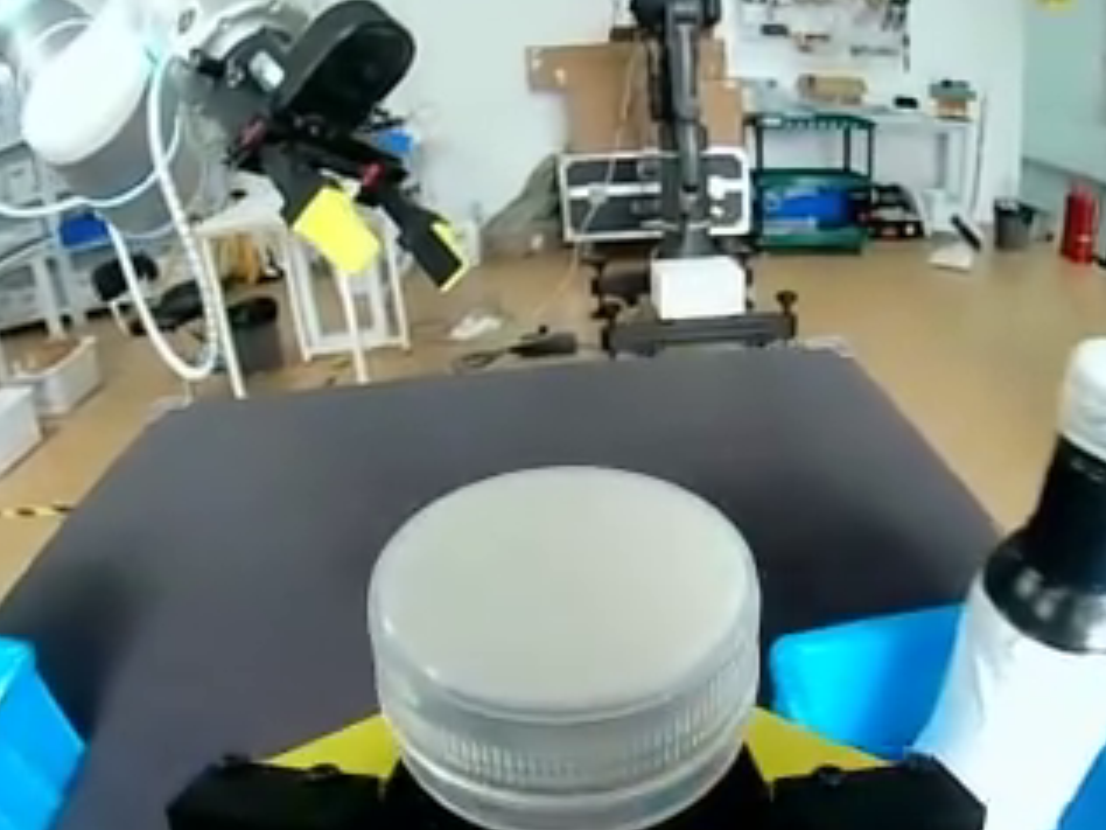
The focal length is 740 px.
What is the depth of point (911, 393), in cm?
235.5
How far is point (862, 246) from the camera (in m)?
3.904
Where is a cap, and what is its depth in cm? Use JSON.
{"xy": [568, 642], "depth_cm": 7.4}
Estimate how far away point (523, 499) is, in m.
0.094
